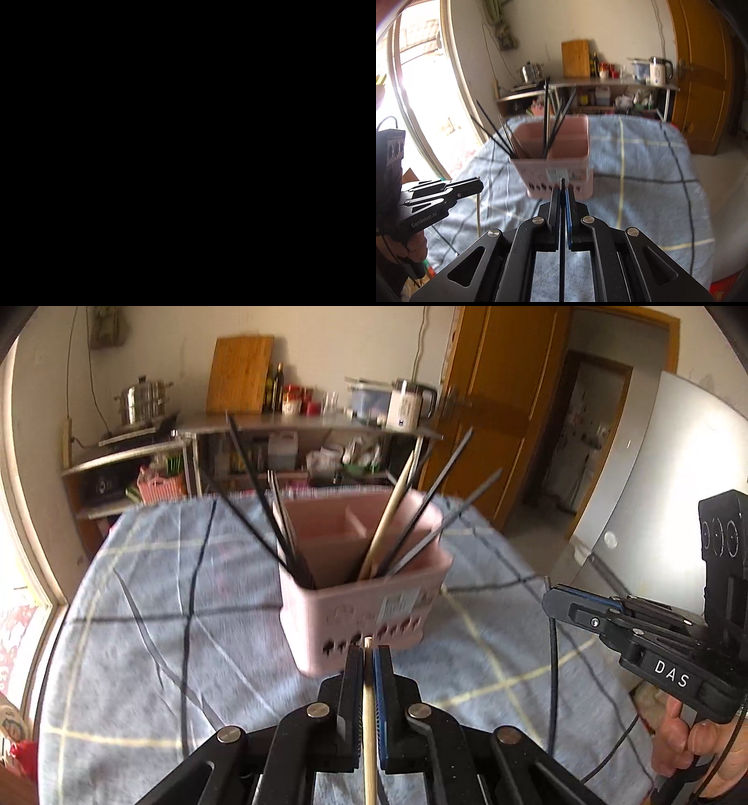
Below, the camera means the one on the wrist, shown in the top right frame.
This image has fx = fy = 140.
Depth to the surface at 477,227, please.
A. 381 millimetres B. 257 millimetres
B
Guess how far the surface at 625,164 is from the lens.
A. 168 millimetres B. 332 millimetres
B
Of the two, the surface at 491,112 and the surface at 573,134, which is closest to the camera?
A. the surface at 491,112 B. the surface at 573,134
B
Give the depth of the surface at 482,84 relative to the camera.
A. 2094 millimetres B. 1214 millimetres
B
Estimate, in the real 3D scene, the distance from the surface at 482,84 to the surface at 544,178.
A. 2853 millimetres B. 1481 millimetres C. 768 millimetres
B
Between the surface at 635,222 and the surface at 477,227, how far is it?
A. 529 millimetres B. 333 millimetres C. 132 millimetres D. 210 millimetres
B
